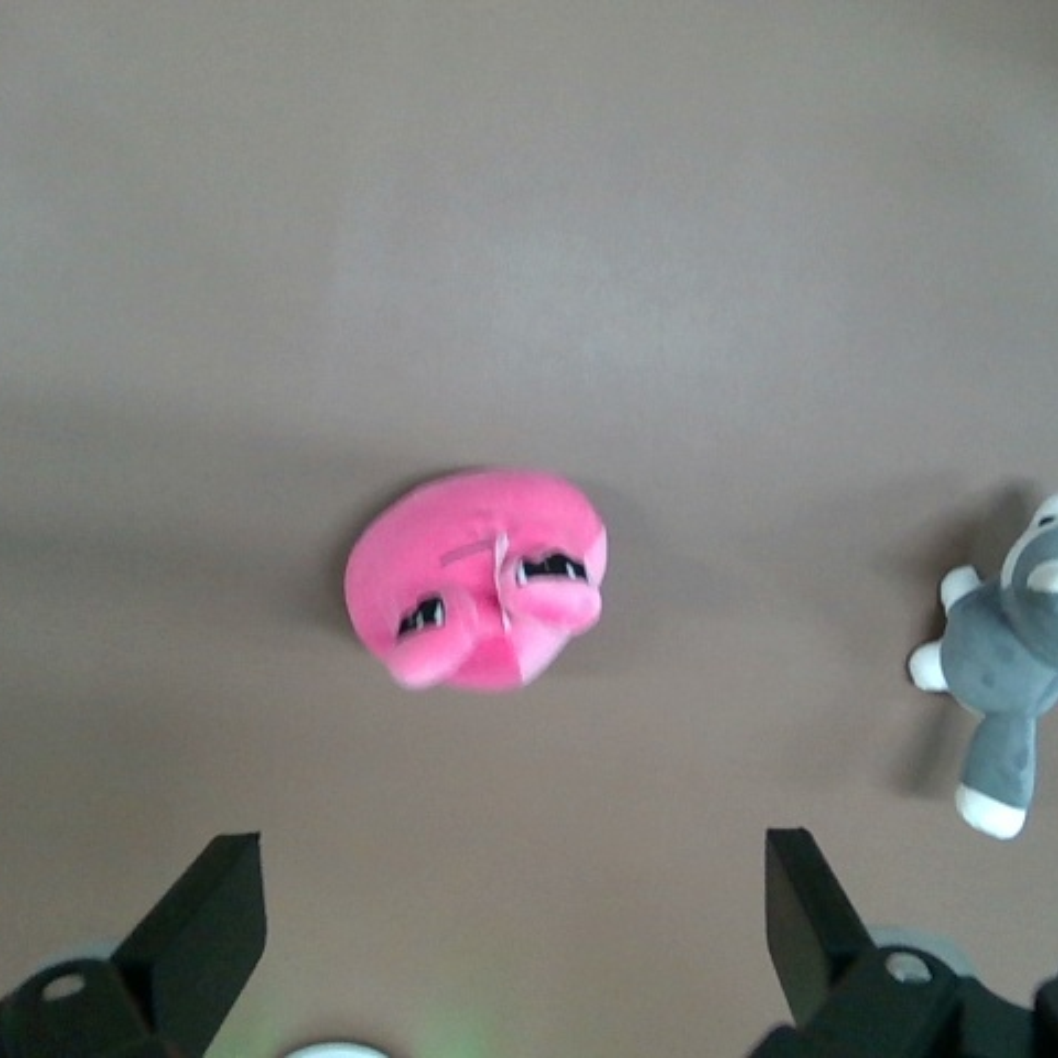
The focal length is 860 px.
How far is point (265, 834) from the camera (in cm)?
69.4
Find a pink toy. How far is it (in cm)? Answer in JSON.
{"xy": [474, 574], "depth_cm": 51.3}
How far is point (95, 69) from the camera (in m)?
0.573
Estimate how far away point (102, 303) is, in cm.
60.1
